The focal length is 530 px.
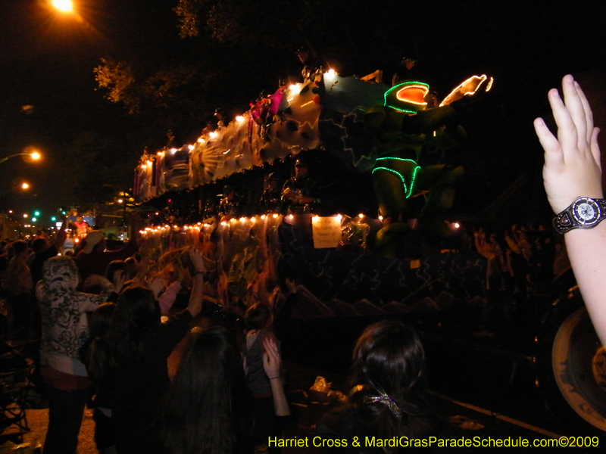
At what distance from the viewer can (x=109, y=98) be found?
66.9ft

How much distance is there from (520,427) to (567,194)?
456 centimetres

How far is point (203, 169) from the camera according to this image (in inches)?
520

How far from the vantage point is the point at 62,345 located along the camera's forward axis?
398 centimetres

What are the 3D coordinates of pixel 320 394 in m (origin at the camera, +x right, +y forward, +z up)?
(0.21, 6.44, -2.05)

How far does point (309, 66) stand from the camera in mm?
8820

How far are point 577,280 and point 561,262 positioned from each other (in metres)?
7.27

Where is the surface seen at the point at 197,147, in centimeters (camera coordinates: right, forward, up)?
(-278, 1389, 208)

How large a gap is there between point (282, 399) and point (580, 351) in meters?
2.79

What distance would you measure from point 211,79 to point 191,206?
13.7ft

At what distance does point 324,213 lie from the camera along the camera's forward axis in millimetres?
9125

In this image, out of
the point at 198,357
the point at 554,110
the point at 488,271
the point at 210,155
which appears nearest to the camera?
the point at 554,110

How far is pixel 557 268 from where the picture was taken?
798cm

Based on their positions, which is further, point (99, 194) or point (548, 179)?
point (99, 194)

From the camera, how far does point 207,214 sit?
1329 centimetres

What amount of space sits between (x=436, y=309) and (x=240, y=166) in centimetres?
486

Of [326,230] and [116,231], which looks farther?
[116,231]

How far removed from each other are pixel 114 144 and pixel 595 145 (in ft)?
97.7

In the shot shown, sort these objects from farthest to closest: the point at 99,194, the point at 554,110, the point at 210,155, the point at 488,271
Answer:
the point at 99,194, the point at 210,155, the point at 488,271, the point at 554,110

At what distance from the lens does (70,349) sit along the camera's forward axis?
3.98m

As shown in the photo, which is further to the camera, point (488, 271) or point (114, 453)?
point (488, 271)

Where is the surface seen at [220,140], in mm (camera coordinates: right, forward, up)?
(-1927, 12258, 2015)

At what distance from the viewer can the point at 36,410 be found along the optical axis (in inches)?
240
